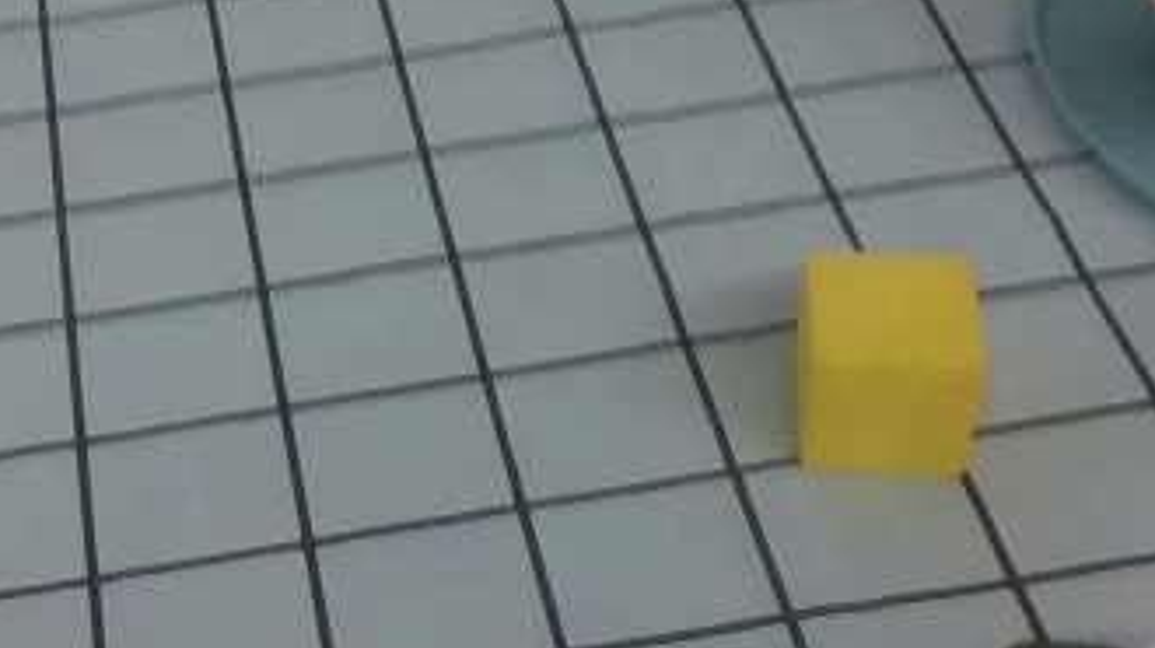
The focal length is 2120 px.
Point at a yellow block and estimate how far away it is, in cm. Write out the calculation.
Position in the image: (894, 320)
Endpoints: (892, 257), (892, 471)
Span in pixels = 471 − 257 = 214 px
Real span ≈ 5.0 cm
Distance = focal length × real span ÷ span in pixels = 2120 × 5.0 ÷ 214 = 49.5 cm
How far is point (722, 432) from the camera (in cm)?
51.2
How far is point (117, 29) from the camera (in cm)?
64.7
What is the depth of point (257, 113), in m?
0.61
